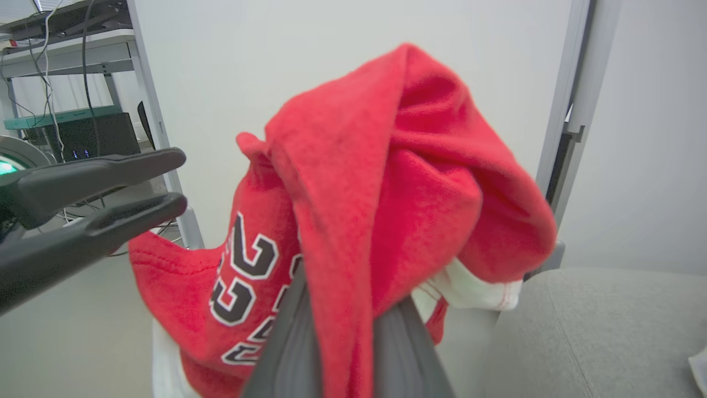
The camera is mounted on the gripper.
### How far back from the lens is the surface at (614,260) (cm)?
Close to 60.7 centimetres.

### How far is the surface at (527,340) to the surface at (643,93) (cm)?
About 51.3 centimetres.

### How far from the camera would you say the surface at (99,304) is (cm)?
Looks like 81.3 centimetres.

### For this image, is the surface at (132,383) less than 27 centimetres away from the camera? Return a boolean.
False

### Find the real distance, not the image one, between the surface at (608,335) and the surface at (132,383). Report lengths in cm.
Roughly 87.1 centimetres in a straight line.

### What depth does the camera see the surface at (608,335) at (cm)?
Close to 26.6 centimetres.

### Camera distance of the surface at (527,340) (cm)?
Estimated at 33.1 centimetres.

